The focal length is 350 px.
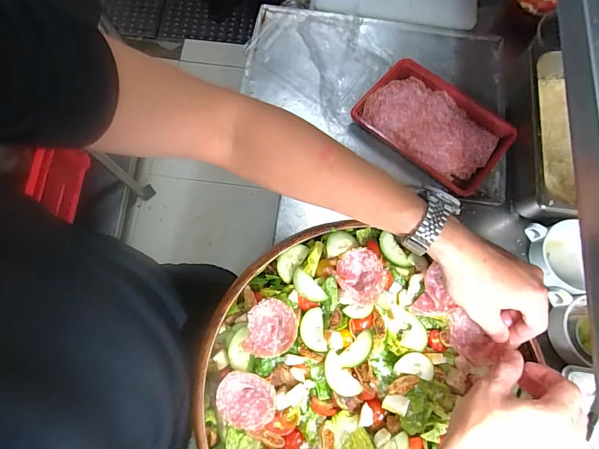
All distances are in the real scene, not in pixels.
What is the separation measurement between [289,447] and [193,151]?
311mm

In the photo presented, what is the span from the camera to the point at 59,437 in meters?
0.215

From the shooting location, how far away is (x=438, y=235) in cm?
31.2

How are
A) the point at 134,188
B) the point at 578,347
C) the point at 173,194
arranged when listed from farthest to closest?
the point at 173,194 → the point at 134,188 → the point at 578,347

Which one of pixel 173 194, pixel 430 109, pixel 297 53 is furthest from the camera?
pixel 173 194

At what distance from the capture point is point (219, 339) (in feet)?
1.305

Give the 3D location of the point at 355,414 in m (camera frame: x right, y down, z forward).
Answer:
(0.058, 0.194, 0.360)

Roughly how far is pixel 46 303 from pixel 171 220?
1284 mm

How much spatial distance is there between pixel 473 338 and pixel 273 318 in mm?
220

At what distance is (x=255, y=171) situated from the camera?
33.2 cm

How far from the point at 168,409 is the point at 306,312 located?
6.45 inches

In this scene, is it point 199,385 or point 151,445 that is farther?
point 199,385

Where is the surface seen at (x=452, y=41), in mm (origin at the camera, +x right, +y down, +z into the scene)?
(280, -335, 643)

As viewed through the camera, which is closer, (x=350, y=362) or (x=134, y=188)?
(x=350, y=362)

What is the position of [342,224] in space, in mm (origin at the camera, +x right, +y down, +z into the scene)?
(51, 0, 417)

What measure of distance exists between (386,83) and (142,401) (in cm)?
56.3

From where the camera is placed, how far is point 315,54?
641 mm

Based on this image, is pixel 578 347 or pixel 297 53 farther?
pixel 297 53

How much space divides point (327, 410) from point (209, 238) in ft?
3.804

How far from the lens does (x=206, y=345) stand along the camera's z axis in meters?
0.379

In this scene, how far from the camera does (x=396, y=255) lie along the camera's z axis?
0.407 m

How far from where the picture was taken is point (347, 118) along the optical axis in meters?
0.592

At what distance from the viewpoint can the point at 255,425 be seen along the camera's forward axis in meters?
0.351
